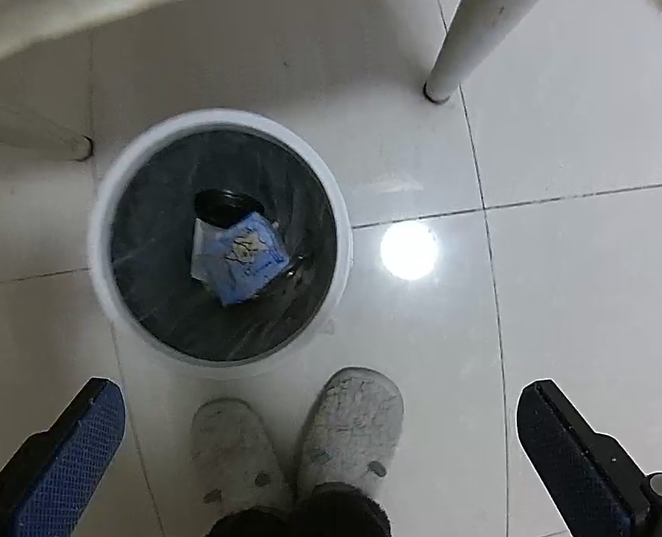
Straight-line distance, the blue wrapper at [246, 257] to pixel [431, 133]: 33.8 centimeters.
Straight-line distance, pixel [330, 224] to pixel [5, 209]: 62.2 centimeters.
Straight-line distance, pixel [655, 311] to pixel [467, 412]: 38.0 centimeters.
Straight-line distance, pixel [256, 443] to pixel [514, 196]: 52.5 centimeters.
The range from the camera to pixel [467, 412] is 68.7 centimeters.
